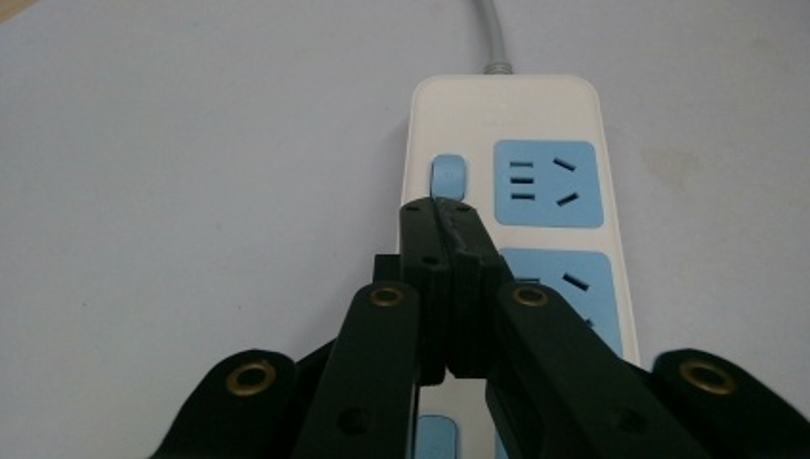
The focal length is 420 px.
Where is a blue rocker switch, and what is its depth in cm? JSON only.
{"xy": [449, 176], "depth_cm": 14.2}
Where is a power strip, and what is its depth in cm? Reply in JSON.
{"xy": [507, 106], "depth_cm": 15.6}
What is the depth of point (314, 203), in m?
0.179
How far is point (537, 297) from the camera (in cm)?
7.5
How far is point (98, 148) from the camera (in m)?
0.204
